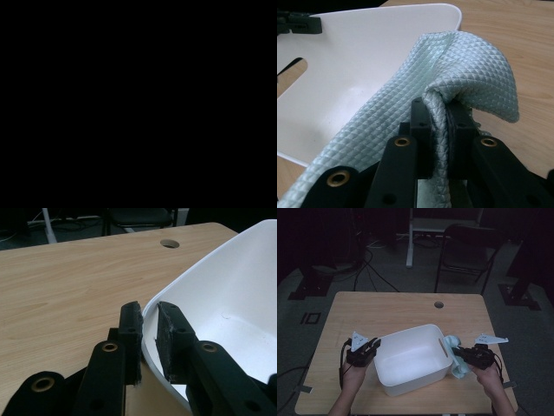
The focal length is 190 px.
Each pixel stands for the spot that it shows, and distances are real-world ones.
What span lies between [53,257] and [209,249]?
14.74 inches

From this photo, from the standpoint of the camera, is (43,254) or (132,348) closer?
(132,348)

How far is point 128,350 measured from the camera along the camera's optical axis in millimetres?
79

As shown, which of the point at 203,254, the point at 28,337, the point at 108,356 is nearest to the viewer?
the point at 108,356

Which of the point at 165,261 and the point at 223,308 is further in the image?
the point at 165,261

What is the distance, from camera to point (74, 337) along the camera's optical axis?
0.254 meters

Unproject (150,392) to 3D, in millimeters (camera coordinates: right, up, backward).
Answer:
(5, -36, -84)

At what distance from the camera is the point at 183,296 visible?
18.1 cm

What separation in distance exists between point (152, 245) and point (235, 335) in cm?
29.8

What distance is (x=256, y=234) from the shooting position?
0.726 feet

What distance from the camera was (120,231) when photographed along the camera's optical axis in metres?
1.293

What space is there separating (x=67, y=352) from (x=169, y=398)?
0.190 meters

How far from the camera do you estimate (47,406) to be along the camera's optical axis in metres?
0.050

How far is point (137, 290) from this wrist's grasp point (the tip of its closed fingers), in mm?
229

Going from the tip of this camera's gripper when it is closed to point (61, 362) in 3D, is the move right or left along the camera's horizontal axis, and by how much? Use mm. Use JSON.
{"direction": "left", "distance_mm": 99}

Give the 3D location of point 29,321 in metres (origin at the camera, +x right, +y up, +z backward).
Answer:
(-0.157, -0.014, -0.264)

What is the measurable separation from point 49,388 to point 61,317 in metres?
0.236

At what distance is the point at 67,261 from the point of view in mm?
381

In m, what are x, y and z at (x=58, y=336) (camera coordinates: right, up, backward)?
(-0.109, -0.034, -0.251)

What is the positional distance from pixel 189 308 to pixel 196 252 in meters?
0.307

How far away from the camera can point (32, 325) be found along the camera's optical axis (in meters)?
0.260

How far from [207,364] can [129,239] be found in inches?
18.27

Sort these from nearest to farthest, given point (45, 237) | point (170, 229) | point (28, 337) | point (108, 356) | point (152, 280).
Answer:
point (108, 356) → point (28, 337) → point (152, 280) → point (170, 229) → point (45, 237)

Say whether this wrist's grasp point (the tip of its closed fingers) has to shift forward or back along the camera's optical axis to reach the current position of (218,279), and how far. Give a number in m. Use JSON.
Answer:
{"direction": "forward", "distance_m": 0.113}

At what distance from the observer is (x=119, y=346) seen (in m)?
0.073

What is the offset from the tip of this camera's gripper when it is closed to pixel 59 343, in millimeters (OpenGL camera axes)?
(-110, -34, -131)

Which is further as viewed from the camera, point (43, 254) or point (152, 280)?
point (43, 254)
